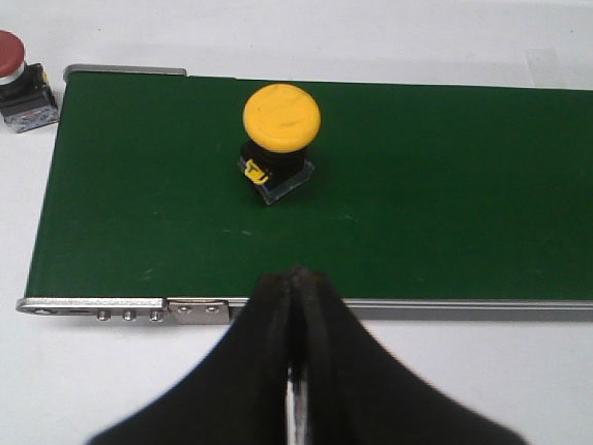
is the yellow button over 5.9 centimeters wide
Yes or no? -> no
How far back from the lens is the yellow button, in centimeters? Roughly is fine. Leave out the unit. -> 26
